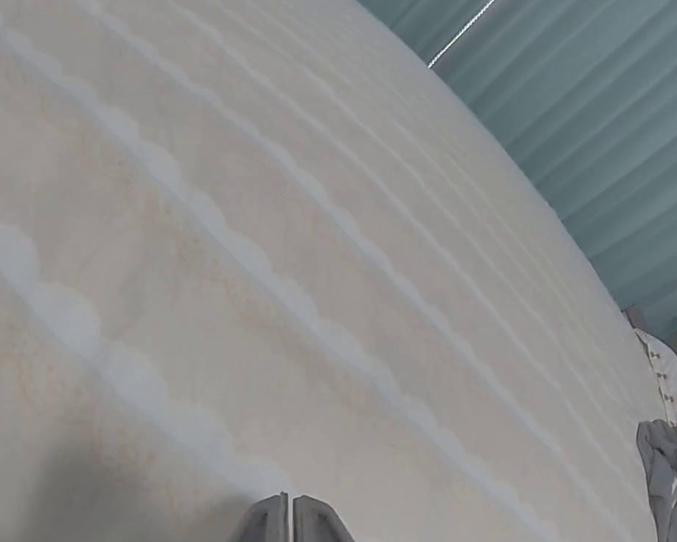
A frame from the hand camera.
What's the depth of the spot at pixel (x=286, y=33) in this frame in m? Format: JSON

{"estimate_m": 0.39}

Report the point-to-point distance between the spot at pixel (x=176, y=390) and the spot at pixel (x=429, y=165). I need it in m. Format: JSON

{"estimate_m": 0.38}

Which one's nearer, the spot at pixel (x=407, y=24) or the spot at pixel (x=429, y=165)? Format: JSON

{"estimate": "spot at pixel (x=429, y=165)"}

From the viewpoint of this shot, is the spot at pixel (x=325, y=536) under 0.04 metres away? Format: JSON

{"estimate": false}

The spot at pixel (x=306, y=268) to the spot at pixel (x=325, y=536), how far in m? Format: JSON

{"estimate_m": 0.13}

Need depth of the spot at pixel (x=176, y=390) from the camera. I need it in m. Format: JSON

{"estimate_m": 0.11}

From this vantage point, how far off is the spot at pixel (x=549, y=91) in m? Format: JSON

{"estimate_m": 1.26}

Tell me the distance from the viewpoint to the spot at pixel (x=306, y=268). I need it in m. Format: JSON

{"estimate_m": 0.19}

